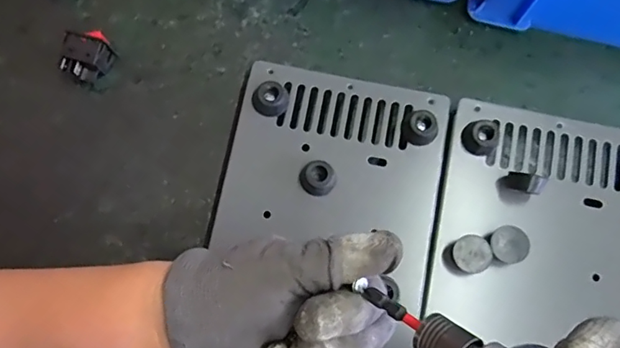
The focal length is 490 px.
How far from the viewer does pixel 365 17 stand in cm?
40.8

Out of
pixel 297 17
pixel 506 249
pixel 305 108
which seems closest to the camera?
pixel 506 249

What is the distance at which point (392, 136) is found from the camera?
363 millimetres

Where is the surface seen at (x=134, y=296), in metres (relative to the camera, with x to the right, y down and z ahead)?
(-0.092, 0.064, 0.250)

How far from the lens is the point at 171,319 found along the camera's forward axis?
0.240m

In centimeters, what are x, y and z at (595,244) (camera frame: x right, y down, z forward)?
(19.6, 4.9, 34.4)

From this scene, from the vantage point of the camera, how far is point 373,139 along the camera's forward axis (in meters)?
0.363

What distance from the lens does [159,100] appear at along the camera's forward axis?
0.382 m

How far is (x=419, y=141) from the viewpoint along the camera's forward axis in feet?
1.175

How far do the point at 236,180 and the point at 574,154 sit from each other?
0.242 m

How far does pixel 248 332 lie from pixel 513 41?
0.313 metres

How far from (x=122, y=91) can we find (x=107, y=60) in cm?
2.5

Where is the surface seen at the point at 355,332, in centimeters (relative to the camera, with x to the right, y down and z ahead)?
(2.2, 7.5, 22.9)

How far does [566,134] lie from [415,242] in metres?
0.136

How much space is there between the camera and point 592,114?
392 millimetres

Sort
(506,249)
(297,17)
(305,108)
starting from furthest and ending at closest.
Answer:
(297,17), (305,108), (506,249)

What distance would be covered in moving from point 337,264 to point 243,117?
0.574ft

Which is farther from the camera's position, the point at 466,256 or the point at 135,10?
the point at 135,10

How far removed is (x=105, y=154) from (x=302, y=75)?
0.159 meters

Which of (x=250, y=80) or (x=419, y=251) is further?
(x=250, y=80)

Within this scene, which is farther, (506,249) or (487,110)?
(487,110)

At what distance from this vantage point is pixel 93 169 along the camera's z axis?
362 mm

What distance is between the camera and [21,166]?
1.179 ft
